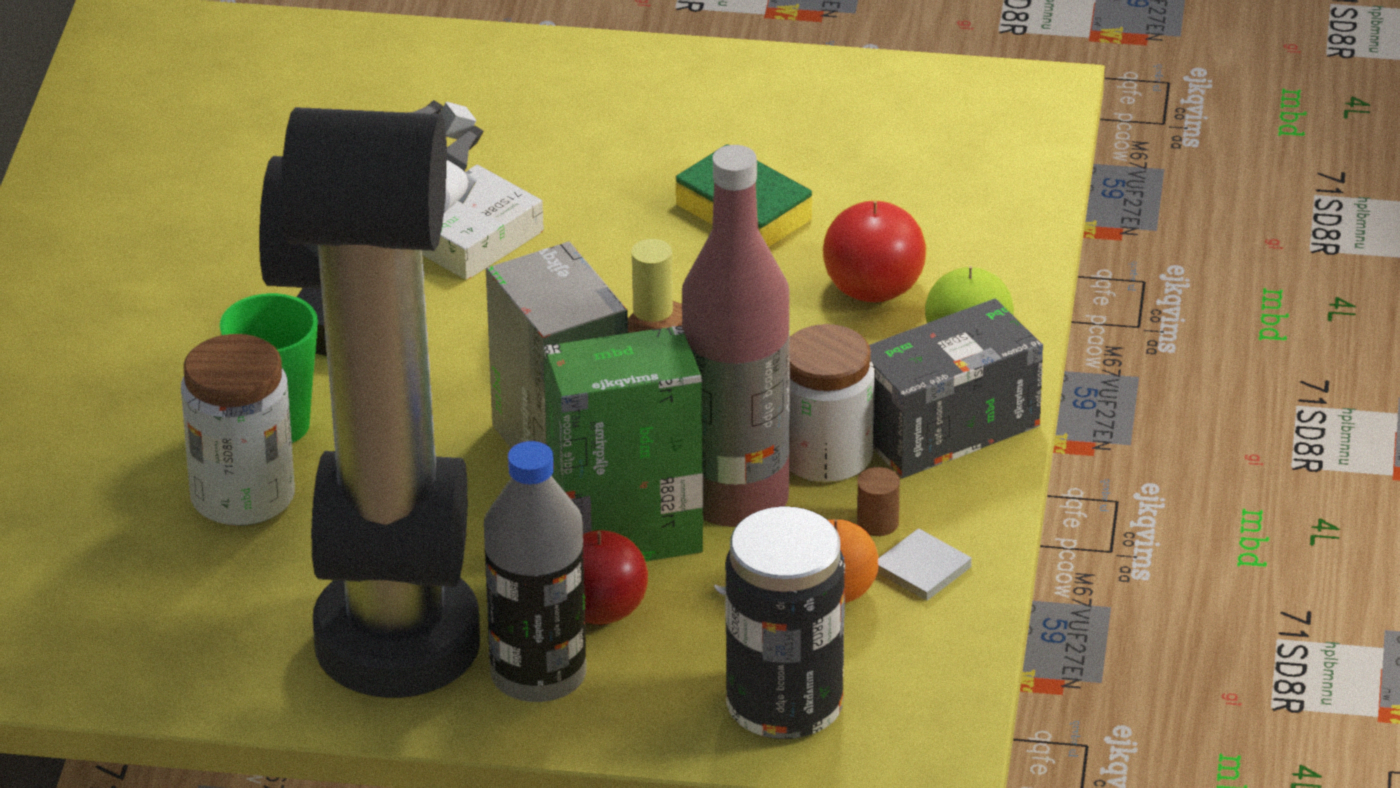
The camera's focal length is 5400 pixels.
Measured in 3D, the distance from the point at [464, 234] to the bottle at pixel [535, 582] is 1.7 ft.
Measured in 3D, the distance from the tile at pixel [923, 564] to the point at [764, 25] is 5.6 ft.
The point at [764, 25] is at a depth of 17.9 ft.
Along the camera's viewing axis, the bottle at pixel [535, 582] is 12.1 ft out.
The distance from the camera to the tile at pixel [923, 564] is 12.6 ft.
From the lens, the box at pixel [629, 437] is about 12.4 ft away.
